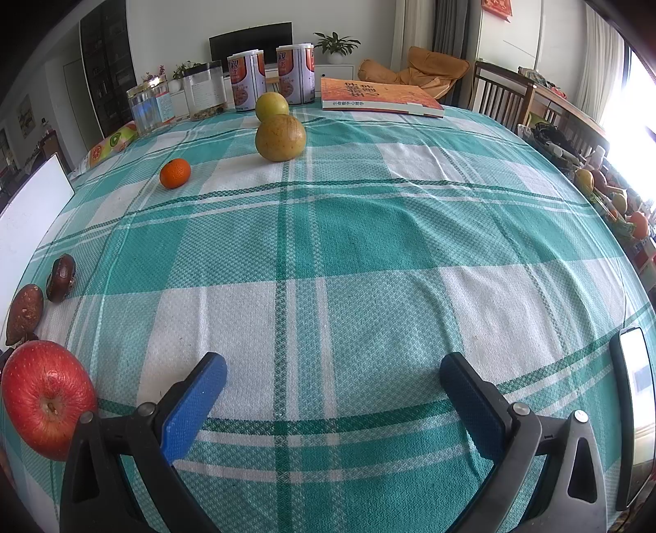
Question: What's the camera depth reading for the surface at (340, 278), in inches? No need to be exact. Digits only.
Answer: 6

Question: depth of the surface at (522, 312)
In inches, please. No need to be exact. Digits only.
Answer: 5

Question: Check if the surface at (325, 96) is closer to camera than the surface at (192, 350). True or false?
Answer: False.

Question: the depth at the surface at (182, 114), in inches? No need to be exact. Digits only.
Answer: 15

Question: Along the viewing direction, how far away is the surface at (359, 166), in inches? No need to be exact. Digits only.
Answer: 8

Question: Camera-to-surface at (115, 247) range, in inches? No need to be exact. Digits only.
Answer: 6

